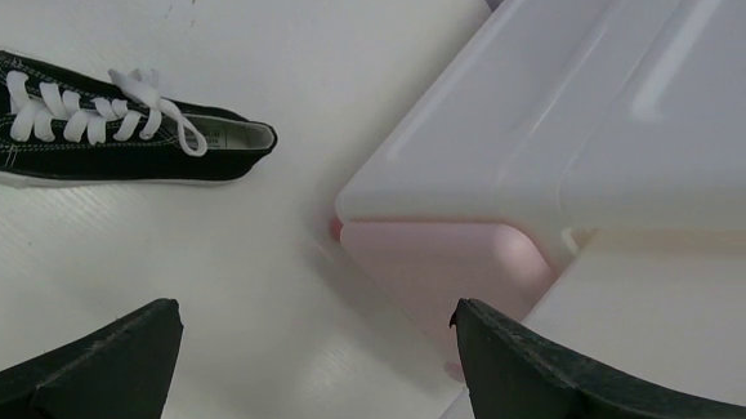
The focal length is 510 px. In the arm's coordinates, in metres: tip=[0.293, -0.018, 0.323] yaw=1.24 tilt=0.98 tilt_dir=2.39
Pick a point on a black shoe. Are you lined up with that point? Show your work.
Black shoe: pixel (12, 117)
Where the gripper would land if lowered straight down: (138, 264)
Error right in the image: about -0.086 m
Error up in the image: about 0.103 m
Image right, in the arm's axes = (cos(yaw), sin(yaw)) = (cos(1.24), sin(1.24)) = (0.325, 0.946)
Image up, in the arm's axes = (-sin(yaw), cos(yaw)) = (-0.946, 0.325)
Move = error right * image right + error up * image up = -0.086 * (0.325, 0.946) + 0.103 * (-0.946, 0.325) = (-0.125, -0.048) m
Goal = tip + move = (0.293, -0.018) + (-0.125, -0.048) = (0.168, -0.066) m
Length of the move = sqrt((-0.125)^2 + (-0.048)^2) = 0.134 m
Lined up (within 0.02 m)? 0.134 >= 0.02, so no
